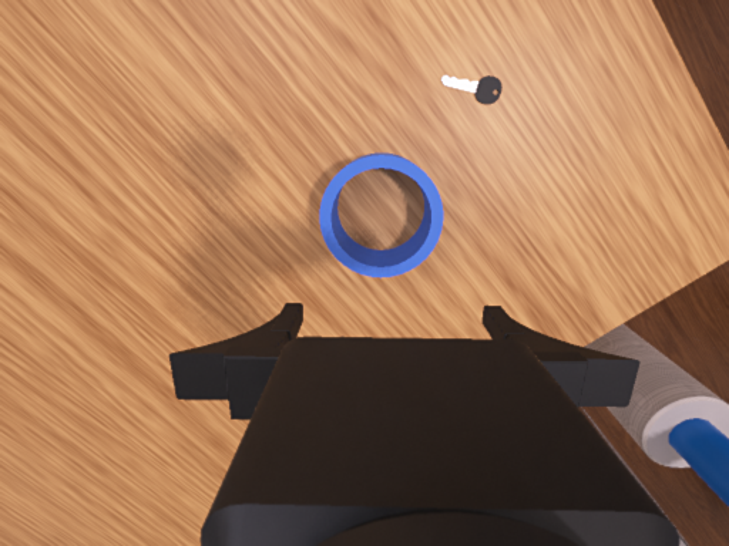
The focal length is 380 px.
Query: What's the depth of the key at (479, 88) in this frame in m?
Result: 0.292 meters.
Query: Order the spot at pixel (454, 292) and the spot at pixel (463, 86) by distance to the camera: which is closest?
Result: The spot at pixel (463, 86).
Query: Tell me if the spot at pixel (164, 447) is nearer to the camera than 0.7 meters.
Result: Yes.
